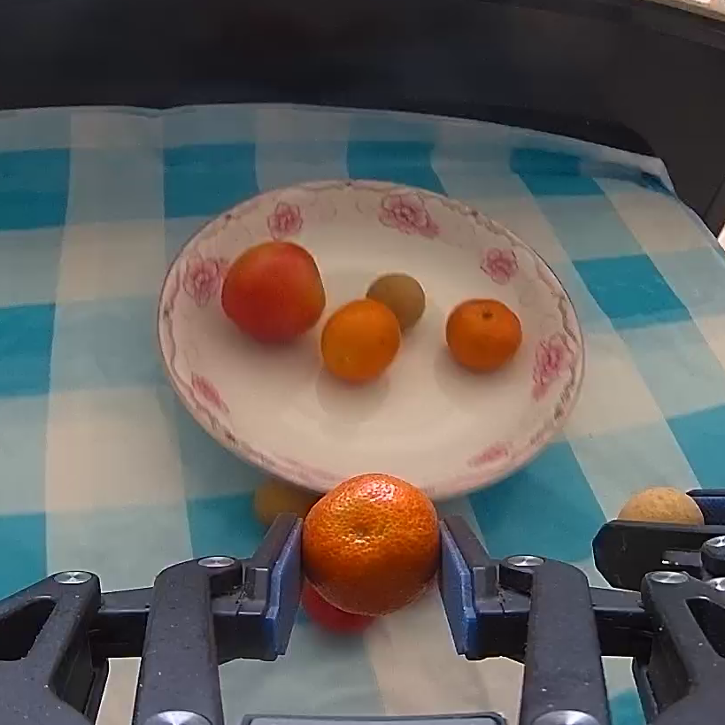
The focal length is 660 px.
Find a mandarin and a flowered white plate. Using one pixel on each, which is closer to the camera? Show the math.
Mandarin: pixel (369, 538), depth ≈ 13.6 cm
Flowered white plate: pixel (438, 426), depth ≈ 27.8 cm
Depths: 13.6 < 27.8
Answer: mandarin
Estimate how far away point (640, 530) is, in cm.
15.8
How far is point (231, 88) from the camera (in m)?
0.346
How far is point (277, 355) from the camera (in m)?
0.287
